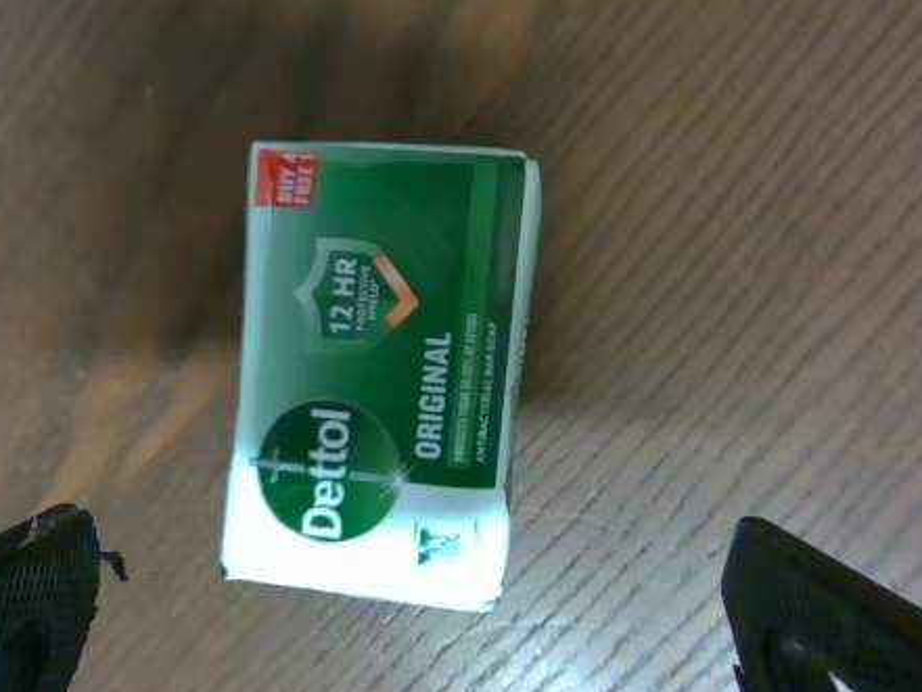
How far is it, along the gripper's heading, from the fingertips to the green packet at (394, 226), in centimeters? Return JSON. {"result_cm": 4.8}
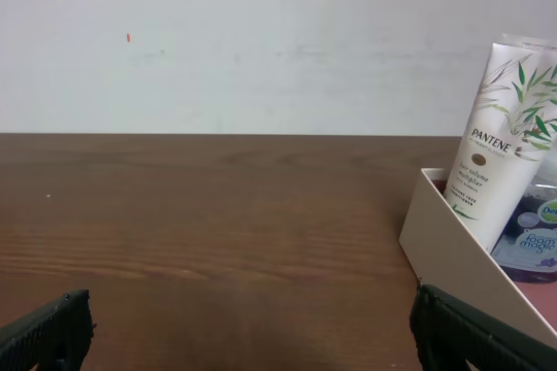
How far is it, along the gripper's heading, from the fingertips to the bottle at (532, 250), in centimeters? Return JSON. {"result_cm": 16.8}
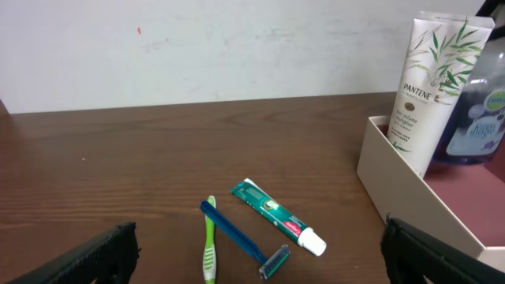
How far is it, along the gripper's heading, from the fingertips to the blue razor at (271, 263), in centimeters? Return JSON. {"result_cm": 9.9}
